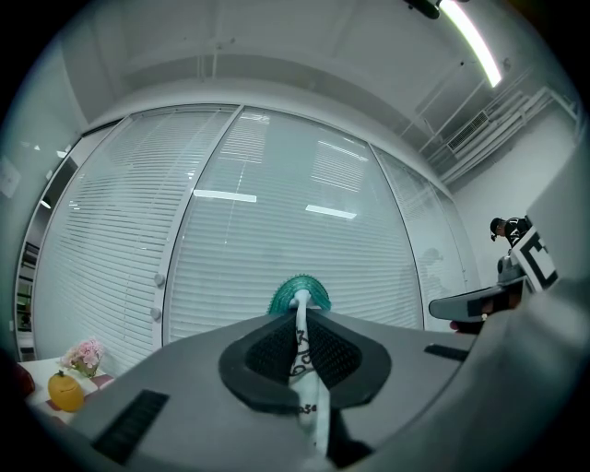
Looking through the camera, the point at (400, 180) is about 37.5 in away.
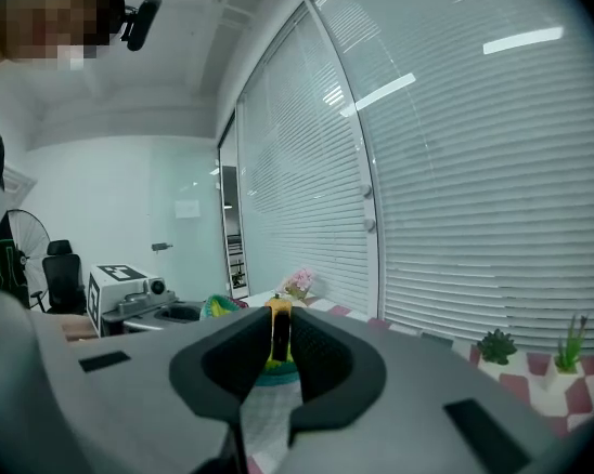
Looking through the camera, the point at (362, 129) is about 16.5 in away.
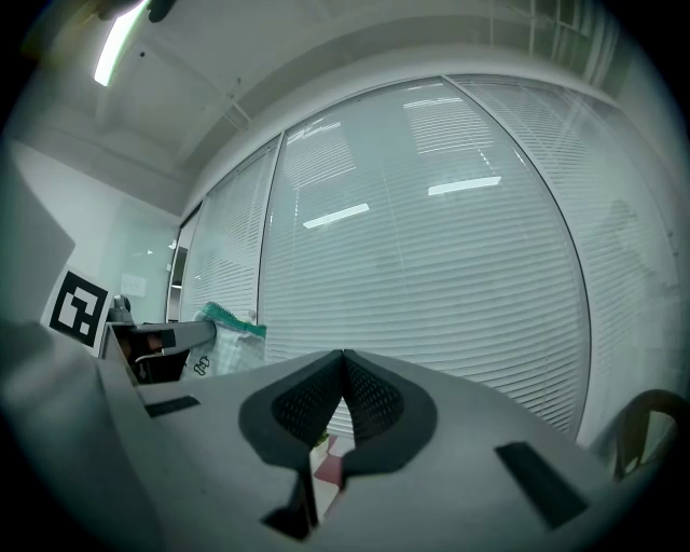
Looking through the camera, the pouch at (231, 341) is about 6.9 in away.
